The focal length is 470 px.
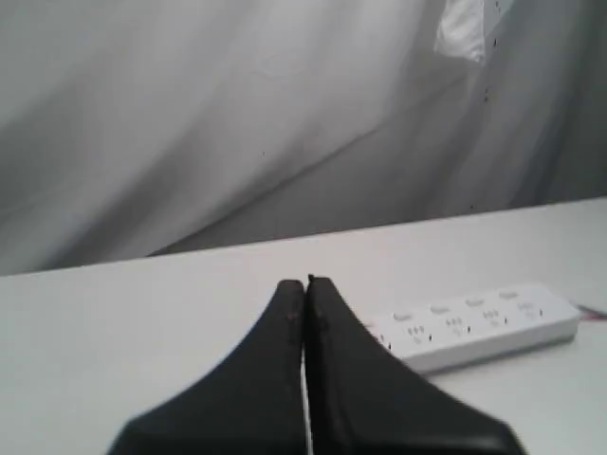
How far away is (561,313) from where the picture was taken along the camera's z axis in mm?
459

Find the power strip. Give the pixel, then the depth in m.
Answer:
(473, 328), 0.438 m

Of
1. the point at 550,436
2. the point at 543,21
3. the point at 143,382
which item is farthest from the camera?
the point at 543,21

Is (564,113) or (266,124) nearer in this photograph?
(266,124)

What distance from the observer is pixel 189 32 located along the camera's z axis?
70.8 centimetres

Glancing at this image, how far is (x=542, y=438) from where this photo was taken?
14.14 inches

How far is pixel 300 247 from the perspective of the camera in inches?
25.99

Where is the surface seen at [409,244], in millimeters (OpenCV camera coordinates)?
(153, 53, 664)

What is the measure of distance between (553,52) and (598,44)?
0.365ft

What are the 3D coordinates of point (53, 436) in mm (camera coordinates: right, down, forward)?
(-196, 182, 372)

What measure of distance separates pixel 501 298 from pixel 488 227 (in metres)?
0.249

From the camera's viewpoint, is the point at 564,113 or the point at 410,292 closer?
the point at 410,292

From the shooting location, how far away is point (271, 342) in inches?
3.37

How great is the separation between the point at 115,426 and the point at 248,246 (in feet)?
1.051

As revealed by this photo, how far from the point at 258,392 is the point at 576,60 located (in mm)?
1166

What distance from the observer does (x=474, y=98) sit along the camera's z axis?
951mm

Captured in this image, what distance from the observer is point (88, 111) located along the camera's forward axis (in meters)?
0.694

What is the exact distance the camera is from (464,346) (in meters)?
0.425
